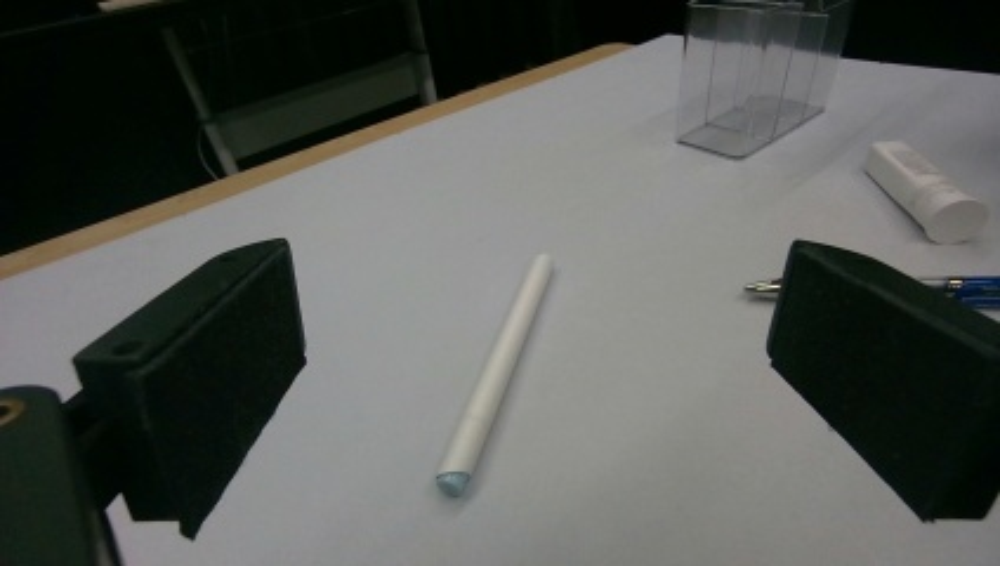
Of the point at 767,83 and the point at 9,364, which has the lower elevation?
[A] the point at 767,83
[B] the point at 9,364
B

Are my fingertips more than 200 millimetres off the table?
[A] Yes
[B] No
B

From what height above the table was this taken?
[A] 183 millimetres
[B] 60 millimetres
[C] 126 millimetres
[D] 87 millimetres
A

